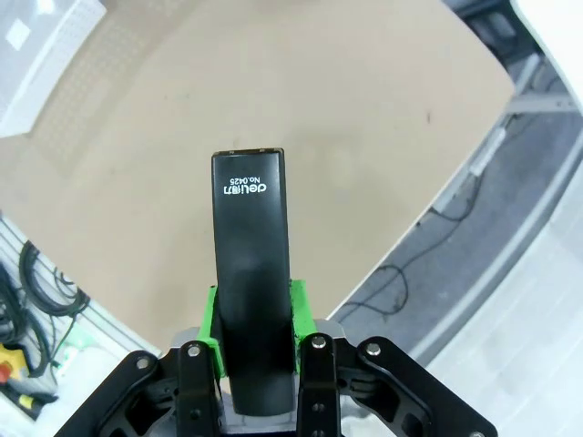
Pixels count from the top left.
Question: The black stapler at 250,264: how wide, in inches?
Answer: 1.1 in

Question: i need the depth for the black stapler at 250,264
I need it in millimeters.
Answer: 128 mm

